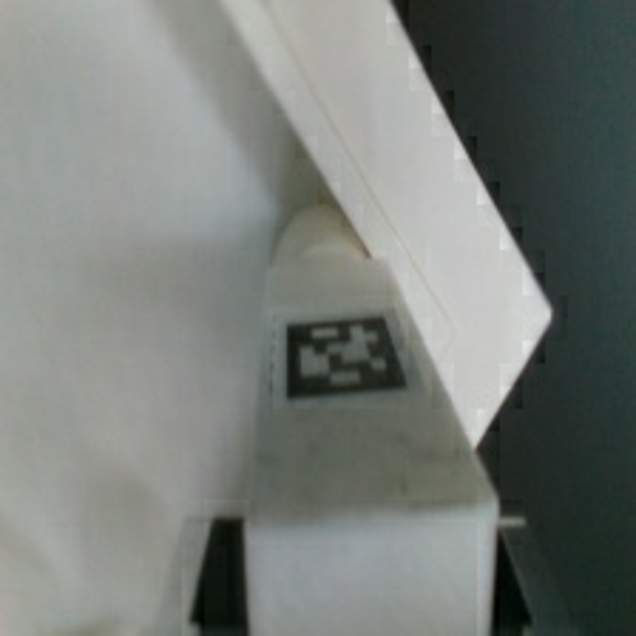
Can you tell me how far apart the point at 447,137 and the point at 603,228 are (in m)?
0.075

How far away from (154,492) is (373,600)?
11.4cm

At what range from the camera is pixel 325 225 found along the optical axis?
0.121 metres

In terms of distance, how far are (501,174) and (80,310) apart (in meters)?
0.137

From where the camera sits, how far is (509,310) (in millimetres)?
124

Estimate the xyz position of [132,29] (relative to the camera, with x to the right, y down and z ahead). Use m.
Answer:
(-0.054, -0.045, 0.127)

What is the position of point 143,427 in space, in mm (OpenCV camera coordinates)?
(-61, 22, 153)

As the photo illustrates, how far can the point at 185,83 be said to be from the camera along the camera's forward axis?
13.1 centimetres

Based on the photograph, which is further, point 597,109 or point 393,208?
point 597,109

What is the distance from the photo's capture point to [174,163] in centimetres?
13.5

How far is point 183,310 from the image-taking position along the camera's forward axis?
14.5cm

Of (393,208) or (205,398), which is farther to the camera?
(205,398)

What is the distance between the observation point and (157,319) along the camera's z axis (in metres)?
0.145

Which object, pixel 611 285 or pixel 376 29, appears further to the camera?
pixel 611 285

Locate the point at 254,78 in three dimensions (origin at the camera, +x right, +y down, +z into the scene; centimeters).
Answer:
(-2.0, -3.9, 13.2)

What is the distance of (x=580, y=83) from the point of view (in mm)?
142

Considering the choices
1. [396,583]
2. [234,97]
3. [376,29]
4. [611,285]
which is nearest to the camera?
[396,583]

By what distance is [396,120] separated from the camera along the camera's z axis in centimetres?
11.1

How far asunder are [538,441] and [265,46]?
0.420 ft

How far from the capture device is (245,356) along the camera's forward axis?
150 mm

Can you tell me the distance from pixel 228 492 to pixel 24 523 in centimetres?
7.1

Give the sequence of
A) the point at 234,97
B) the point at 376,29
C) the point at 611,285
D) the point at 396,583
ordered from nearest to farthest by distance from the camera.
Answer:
the point at 396,583
the point at 376,29
the point at 234,97
the point at 611,285

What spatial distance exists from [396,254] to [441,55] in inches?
1.68
